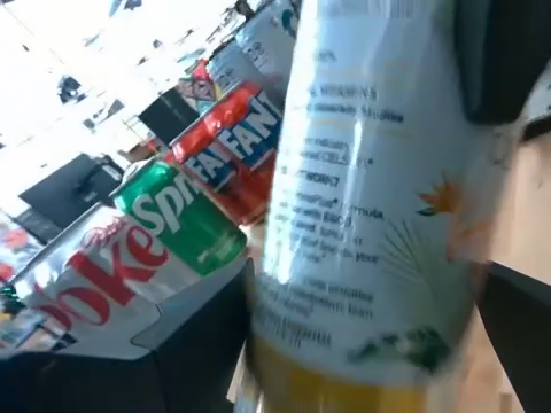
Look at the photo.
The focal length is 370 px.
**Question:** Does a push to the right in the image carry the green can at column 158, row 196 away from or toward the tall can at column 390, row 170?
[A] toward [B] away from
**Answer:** A

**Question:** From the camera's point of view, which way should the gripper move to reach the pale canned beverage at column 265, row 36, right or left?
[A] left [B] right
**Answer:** A

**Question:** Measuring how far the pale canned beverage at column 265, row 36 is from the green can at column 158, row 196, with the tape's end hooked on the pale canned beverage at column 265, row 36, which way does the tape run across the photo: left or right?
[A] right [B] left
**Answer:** B

